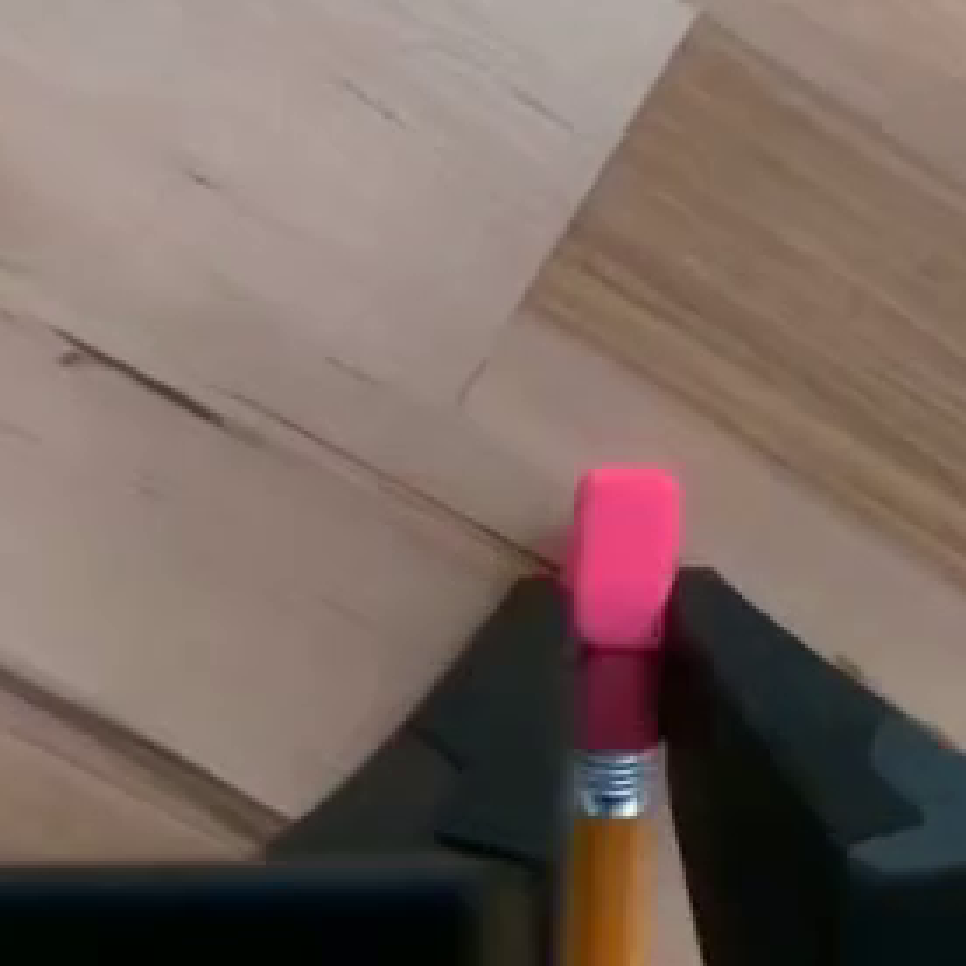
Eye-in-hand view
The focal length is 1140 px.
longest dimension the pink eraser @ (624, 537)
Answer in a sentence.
The object referred to as the pink eraser @ (624, 537) is roughly 1.5 cm long.
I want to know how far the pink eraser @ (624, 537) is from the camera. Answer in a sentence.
From where the picture was taken, the pink eraser @ (624, 537) is about 9.7 cm away.
